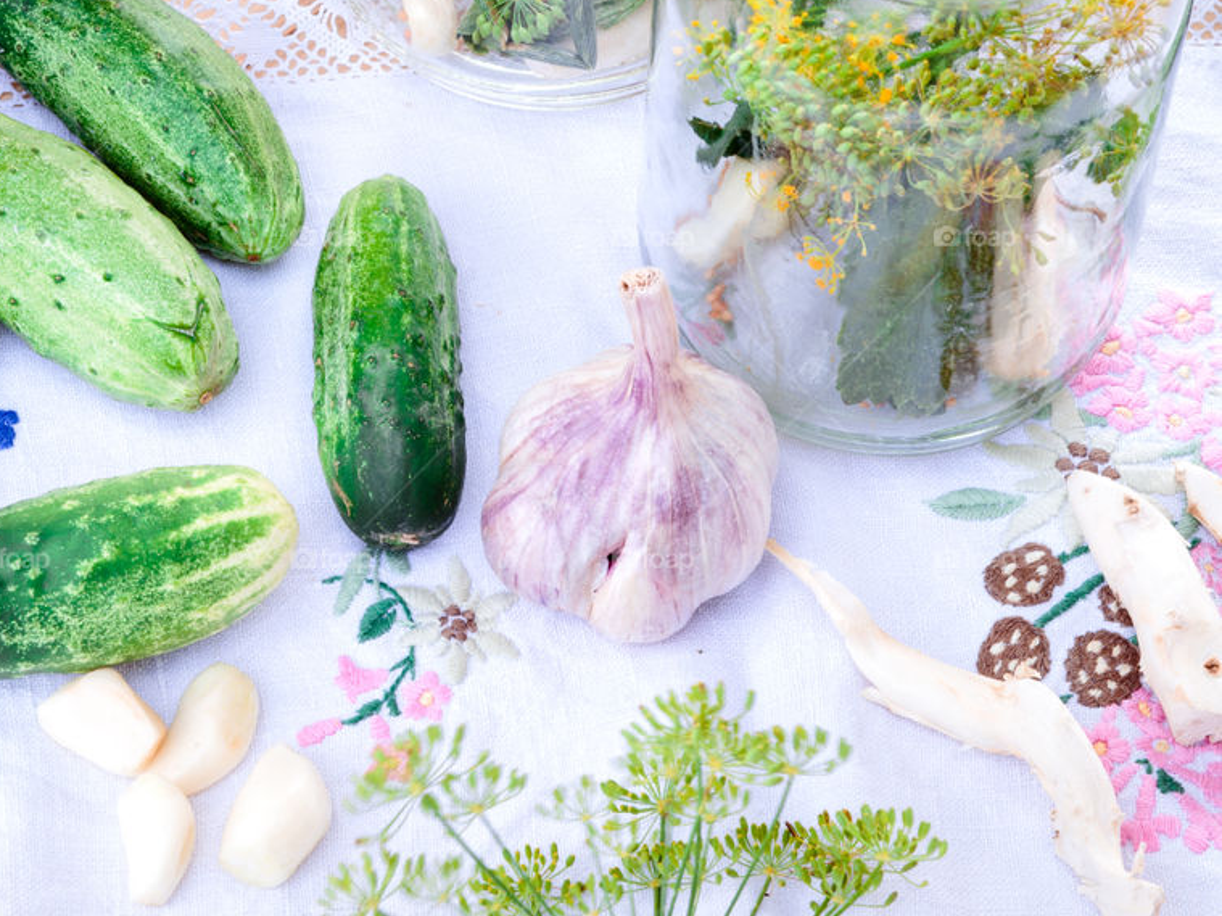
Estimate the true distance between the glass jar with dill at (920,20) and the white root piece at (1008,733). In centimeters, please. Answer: ~14.6 centimeters
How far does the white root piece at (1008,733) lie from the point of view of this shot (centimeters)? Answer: ~61.1 centimeters
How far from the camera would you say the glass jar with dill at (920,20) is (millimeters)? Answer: ~569 millimeters
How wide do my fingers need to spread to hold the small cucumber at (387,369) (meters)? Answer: ~0.028 meters
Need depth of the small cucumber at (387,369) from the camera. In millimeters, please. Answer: ~626 millimeters
